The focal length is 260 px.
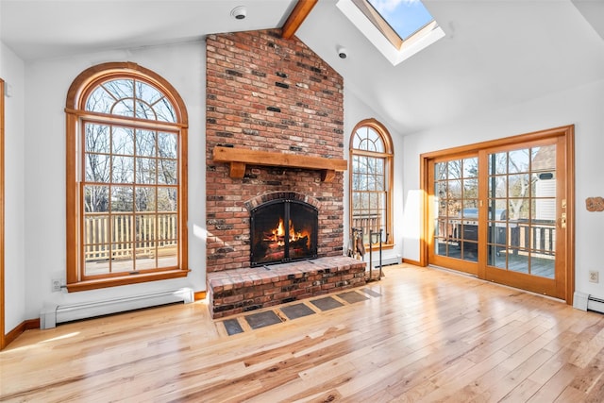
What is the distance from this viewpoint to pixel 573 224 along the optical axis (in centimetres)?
301

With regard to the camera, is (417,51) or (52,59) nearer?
(52,59)

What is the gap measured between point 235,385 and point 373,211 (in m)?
3.72

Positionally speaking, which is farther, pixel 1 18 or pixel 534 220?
pixel 534 220

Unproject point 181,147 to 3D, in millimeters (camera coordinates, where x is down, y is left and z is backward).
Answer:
(-656, 1467, -3178)

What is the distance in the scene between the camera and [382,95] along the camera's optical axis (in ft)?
14.3

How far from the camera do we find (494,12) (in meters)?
2.64

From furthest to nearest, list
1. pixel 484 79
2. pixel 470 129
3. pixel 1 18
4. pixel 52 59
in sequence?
pixel 470 129
pixel 484 79
pixel 52 59
pixel 1 18

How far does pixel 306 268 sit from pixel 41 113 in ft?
10.8

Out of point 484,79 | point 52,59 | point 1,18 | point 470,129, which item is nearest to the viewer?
point 1,18

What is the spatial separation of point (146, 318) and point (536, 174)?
5.00m

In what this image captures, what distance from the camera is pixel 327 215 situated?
163 inches

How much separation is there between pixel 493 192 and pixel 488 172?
304mm

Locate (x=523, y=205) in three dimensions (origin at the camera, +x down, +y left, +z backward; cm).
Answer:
(5, -300, -353)

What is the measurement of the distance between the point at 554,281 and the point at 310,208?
321 cm

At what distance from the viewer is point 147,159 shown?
3.13 metres

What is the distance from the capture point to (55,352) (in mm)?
2135

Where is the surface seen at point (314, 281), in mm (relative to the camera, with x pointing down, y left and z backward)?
(1043, -166, -3389)

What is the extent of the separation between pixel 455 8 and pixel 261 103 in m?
2.45

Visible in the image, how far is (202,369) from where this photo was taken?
6.27ft

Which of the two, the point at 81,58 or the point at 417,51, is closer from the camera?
the point at 81,58

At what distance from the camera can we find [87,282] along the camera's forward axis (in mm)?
2732

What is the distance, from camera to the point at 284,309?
2986mm
